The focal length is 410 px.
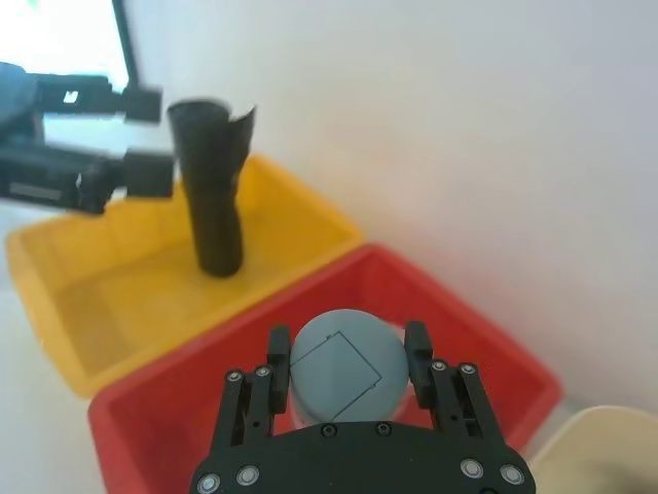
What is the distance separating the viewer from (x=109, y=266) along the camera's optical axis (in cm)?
36.7

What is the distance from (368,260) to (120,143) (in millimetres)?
368

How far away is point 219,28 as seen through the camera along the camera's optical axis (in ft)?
1.667

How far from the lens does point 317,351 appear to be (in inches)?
6.26

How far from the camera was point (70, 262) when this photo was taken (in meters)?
0.350

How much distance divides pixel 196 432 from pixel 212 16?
484mm

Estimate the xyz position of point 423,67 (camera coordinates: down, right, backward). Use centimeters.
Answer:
(-15.0, 7.7, -33.5)

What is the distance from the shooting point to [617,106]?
9.84 inches

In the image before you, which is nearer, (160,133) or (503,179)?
(503,179)

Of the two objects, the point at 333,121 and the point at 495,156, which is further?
the point at 333,121

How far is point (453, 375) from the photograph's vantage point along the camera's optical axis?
147mm

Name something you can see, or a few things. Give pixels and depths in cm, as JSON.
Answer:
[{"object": "grey cylinder", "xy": [349, 371], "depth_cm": 15.5}]

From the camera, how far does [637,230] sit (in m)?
0.267

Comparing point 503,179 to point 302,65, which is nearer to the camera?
point 503,179

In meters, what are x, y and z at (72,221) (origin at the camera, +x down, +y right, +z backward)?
(-0.021, -0.221, -0.343)

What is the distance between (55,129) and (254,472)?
1.838 feet

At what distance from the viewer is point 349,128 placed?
0.419 meters

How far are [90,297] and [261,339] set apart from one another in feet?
0.579
